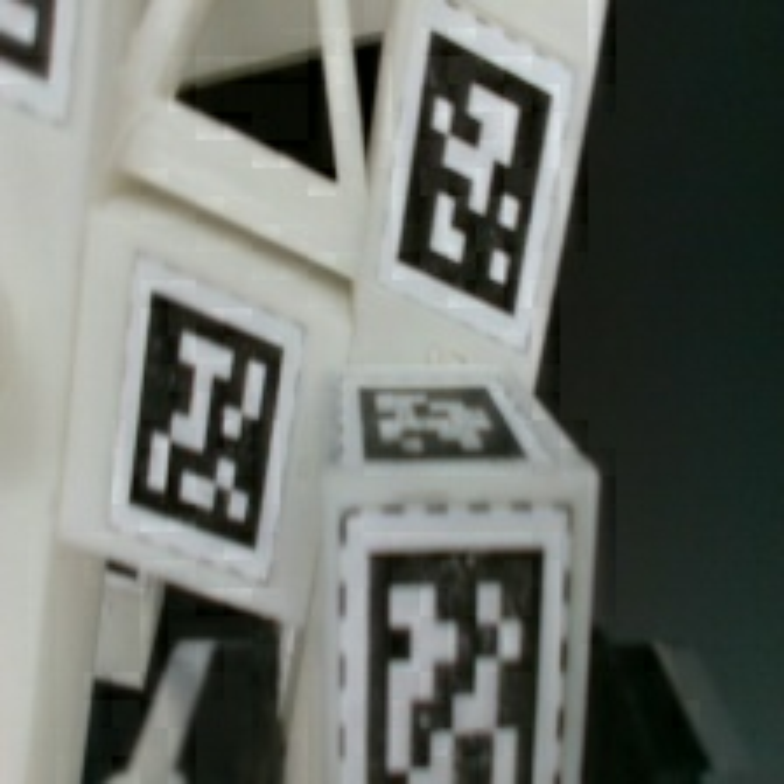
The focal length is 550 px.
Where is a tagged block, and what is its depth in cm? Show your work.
Location: (460, 551)
Edges: (327, 575), (589, 575)
Size in pixels = 589 − 327 = 262 px
True size ≈ 3.2 cm
Depth = focal length × true size ÷ size in pixels = 550 × 3.2 ÷ 262 = 6.7 cm
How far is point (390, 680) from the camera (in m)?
0.067
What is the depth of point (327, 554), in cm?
6.3
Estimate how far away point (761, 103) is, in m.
0.190
